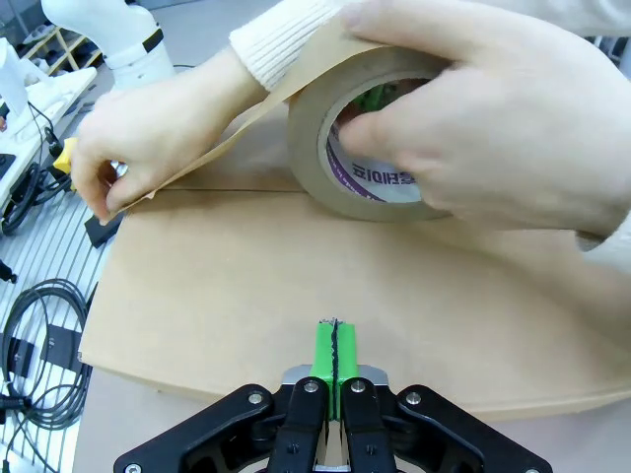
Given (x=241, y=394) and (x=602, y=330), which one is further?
(x=602, y=330)

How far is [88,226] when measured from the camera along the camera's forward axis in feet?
1.71

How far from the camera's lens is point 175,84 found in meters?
0.17

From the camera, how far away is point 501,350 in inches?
6.06

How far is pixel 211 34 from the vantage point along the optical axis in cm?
219.3

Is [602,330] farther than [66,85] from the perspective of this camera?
No

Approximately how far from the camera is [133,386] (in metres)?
0.26

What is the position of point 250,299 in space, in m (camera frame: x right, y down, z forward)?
(-0.034, 0.028, 0.183)

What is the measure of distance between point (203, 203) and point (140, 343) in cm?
9.5

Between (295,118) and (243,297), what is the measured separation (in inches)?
3.68

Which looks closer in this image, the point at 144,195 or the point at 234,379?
the point at 234,379

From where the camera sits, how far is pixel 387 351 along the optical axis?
0.532 ft

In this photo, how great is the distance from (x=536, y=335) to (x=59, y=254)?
676mm

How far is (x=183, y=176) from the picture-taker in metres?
0.23

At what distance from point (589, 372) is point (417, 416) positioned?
127mm

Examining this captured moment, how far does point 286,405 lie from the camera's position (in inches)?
3.68

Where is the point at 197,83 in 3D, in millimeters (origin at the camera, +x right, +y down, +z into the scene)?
(-62, -84, 167)

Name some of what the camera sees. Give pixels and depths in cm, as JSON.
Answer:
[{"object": "tape roll", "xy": [314, 144], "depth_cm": 16.7}]
